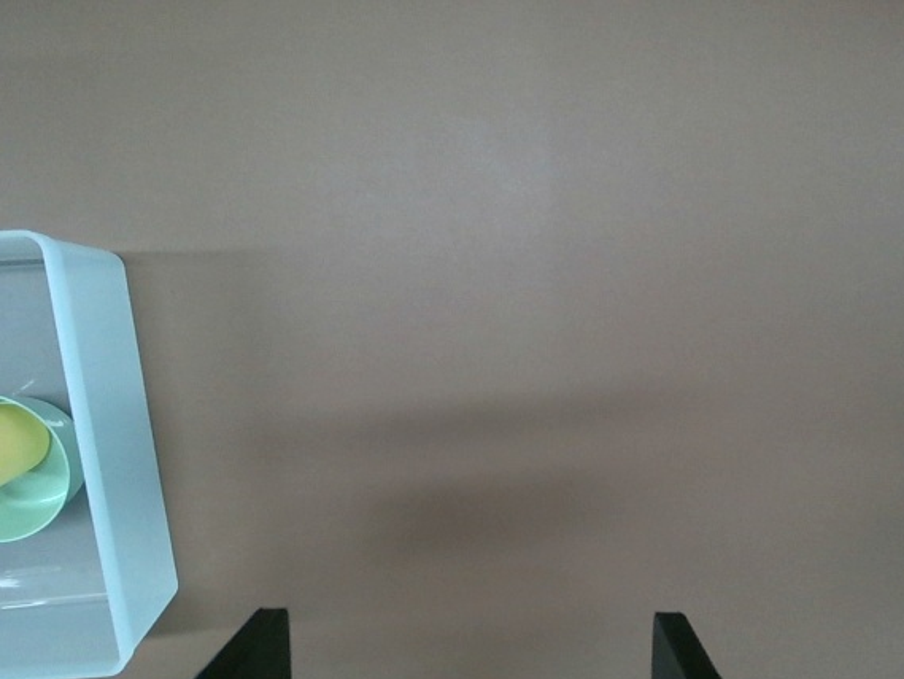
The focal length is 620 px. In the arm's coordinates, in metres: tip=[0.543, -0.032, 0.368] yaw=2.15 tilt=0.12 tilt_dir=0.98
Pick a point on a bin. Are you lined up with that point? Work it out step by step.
Bin: at (123, 446)
Going straight down, the gripper lands at: (480, 372)
Gap right in the picture ~ -0.284 m
Gap up in the picture ~ -0.044 m
Picture right, in the arm's axes = (cos(yaw), sin(yaw)) = (cos(2.15), sin(2.15)) = (-0.547, 0.837)
Picture up, in the arm's axes = (-sin(yaw), cos(yaw)) = (-0.837, -0.547)
Move = gap right * picture right + gap up * picture up = -0.284 * (-0.547, 0.837) + (-0.044) * (-0.837, -0.547) = (0.192, -0.214) m
Goal = tip + move = (0.543, -0.032) + (0.192, -0.214) = (0.735, -0.246) m
Distance to move = sqrt(0.192**2 + (-0.214)**2) = 0.288 m
Lined up (within 0.02 m)? 0.288 >= 0.02, so no
